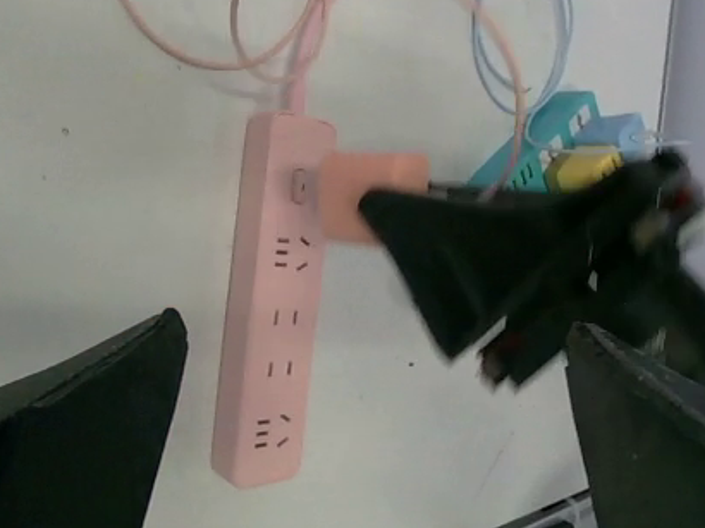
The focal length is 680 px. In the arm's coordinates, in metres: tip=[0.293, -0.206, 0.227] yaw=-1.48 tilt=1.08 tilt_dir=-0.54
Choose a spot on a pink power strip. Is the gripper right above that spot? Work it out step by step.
Pink power strip: pixel (275, 274)
Going straight down, the gripper lands at: (31, 259)
Offset right in the picture ≈ 0.110 m
Offset up in the picture ≈ -0.013 m
Picture right, in the arm's axes = (cos(yaw), sin(yaw)) = (cos(-1.48), sin(-1.48)) = (0.091, -0.996)
Picture up, in the arm's axes = (-sin(yaw), cos(yaw)) = (0.996, 0.091)
Move = offset right × picture right + offset up × picture up = 0.110 × (0.091, -0.996) + (-0.013) × (0.996, 0.091) = (-0.003, -0.111) m
Goal = tip + move = (0.293, -0.206) + (-0.003, -0.111) = (0.290, -0.317) m
Distance to move = √((-0.003)² + (-0.111)²) = 0.111 m
Lined up (within 0.02 m)? 0.111 ≥ 0.02, so no
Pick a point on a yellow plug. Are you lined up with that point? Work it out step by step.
Yellow plug: pixel (578, 164)
Going straight down, the gripper lands at: (31, 259)
Offset right in the picture ≈ 0.359 m
Offset up in the picture ≈ 0.054 m
Picture right, in the arm's axes = (cos(yaw), sin(yaw)) = (cos(-1.48), sin(-1.48)) = (0.091, -0.996)
Picture up, in the arm's axes = (-sin(yaw), cos(yaw)) = (0.996, 0.091)
Move = offset right × picture right + offset up × picture up = 0.359 × (0.091, -0.996) + 0.054 × (0.996, 0.091) = (0.086, -0.353) m
Goal = tip + move = (0.293, -0.206) + (0.086, -0.353) = (0.379, -0.559) m
Distance to move = √(0.086² + (-0.353)²) = 0.363 m
Lined up (within 0.02 m)? 0.363 ≥ 0.02, so no
